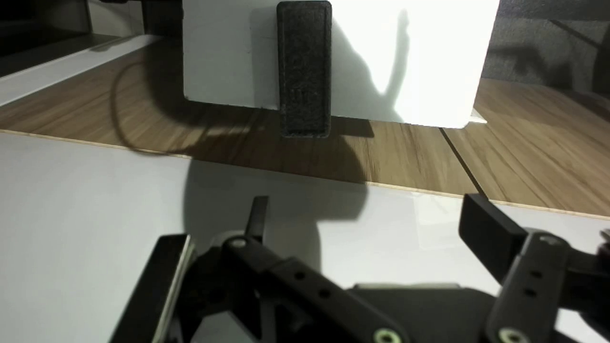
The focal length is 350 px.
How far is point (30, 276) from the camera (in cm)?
36.2
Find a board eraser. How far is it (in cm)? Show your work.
Location: (303, 15)
Opposite edges: (279, 69), (330, 69)
Size in pixels = 330 - 279 = 51 px
Real size ≈ 4.9 cm
Depth = focal length * real size / size in pixels = 350 * 4.9 / 51 = 33.6 cm
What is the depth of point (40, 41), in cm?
116.9
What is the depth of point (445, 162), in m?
0.675
